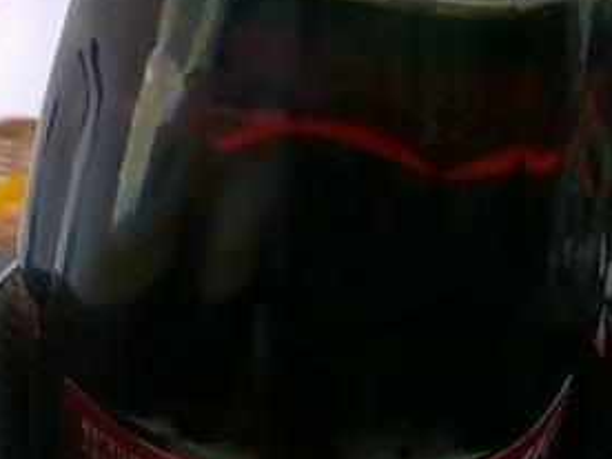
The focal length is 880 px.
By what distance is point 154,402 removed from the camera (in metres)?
0.067

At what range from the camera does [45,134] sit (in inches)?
2.94

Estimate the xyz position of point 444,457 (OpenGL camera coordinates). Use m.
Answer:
(0.010, -0.017, -0.069)

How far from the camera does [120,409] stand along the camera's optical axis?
0.069 metres

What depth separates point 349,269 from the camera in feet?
0.211

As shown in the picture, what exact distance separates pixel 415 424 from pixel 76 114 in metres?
0.036

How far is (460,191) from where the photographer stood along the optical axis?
65 mm

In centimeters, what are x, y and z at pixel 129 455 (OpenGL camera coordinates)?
(-1.4, -1.8, -6.9)

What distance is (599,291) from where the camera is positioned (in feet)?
0.257

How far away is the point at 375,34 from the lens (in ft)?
0.206

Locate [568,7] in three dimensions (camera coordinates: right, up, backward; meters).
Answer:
(0.020, 0.017, -0.069)

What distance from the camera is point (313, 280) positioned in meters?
0.064

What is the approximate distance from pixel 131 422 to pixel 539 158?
3.7 centimetres

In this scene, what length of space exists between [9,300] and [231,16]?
3.5 centimetres

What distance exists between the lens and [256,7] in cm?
6.3
